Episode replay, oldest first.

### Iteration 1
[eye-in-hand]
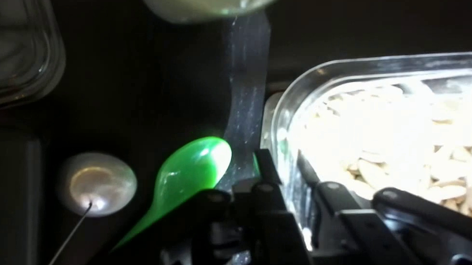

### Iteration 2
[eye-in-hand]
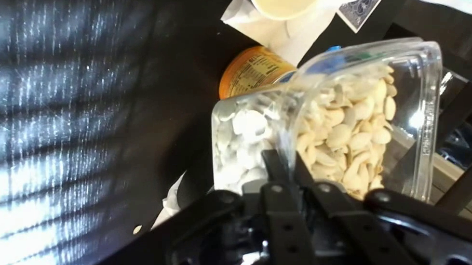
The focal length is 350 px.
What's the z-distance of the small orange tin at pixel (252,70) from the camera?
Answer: ~37.6 centimeters
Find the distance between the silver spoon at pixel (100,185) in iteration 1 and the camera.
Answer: ~17.2 centimeters
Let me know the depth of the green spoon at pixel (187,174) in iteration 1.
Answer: ~18.7 centimeters
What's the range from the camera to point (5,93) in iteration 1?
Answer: ~17.0 centimeters
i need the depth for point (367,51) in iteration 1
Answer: ~22.5 centimeters
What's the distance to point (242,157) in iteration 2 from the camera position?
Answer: ~19.7 centimeters
